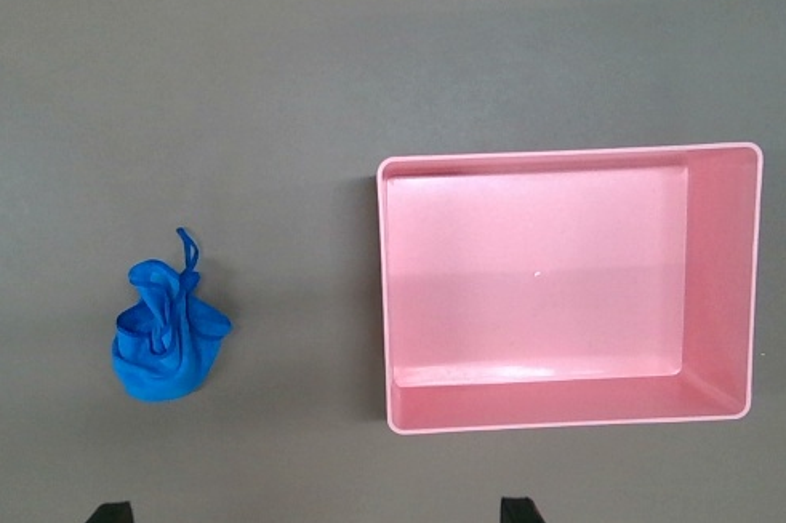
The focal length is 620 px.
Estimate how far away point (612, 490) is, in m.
0.649
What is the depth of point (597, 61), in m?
0.582
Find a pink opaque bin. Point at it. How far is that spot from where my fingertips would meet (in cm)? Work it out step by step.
Where the fingertips would meet: at (318, 511), depth ≈ 16.4 cm
Pink opaque bin: at (567, 287), depth ≈ 61.8 cm
Forward = object depth − fingertip depth = 61.8 − 16.4 = 45.4 cm
Right of the fingertips ≈ 21.8 cm
Down from the fingertips ≈ -5.8 cm
Distance = √(forward² + right² + down²) = √(45.4² + 21.8² + (-5.8)²) = 50.7 cm
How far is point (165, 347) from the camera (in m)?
0.584
